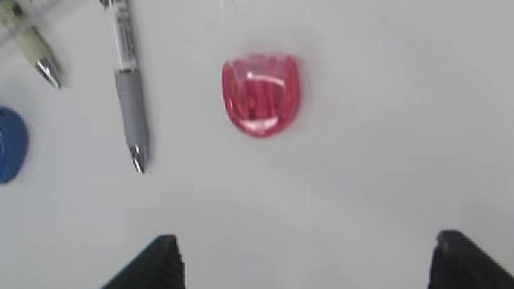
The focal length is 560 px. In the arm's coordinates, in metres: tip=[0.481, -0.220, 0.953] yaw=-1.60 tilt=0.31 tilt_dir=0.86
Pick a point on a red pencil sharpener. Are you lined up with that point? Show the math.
Red pencil sharpener: at (262, 92)
Where the gripper would land: (376, 109)
Error right in the picture ≈ -0.055 m
Error up in the picture ≈ 0.008 m
Picture right, in the arm's axes = (cos(yaw), sin(yaw)) = (cos(-1.60), sin(-1.60)) = (-0.029, -1.000)
Picture up, in the arm's axes = (-sin(yaw), cos(yaw)) = (1.000, -0.029)
Move = error right × picture right + error up × picture up = -0.055 × (-0.029, -1.000) + 0.008 × (1.000, -0.029) = (0.010, 0.055) m
Goal = tip + move = (0.481, -0.220) + (0.010, 0.055) = (0.491, -0.165) m
Distance to move = √(0.010² + 0.055²) = 0.056 m
Lined up (within 0.02 m)? 0.056 ≥ 0.02, so no
